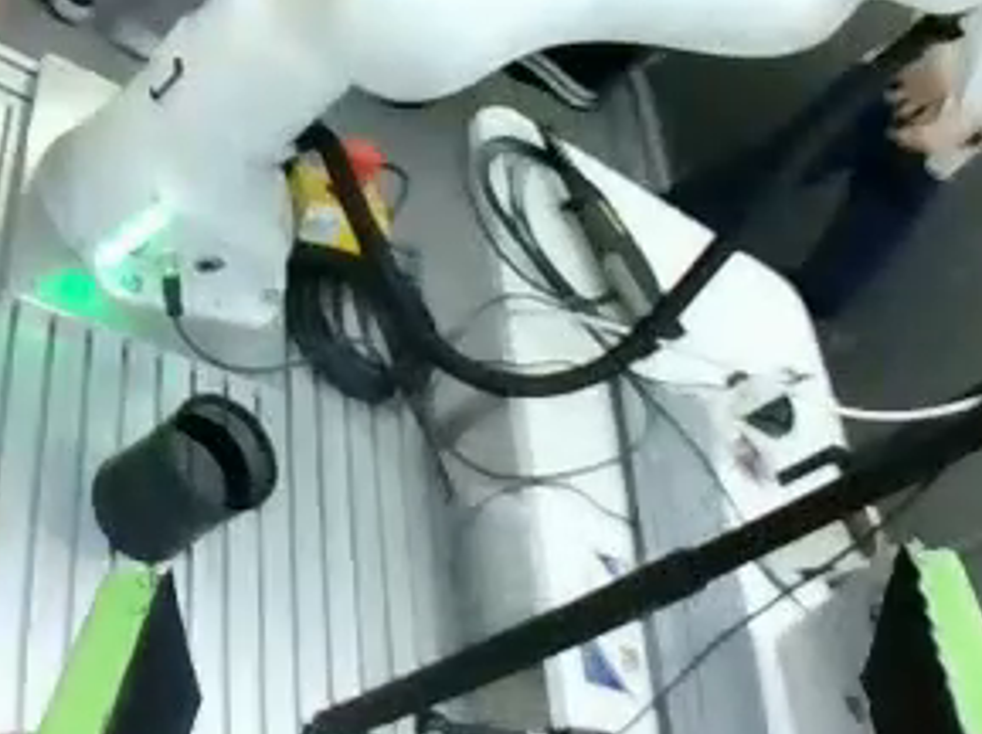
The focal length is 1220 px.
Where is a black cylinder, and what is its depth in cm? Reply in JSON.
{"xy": [181, 480], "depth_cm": 63.6}
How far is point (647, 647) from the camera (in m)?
0.83
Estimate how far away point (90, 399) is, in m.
0.72
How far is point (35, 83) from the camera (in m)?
0.83
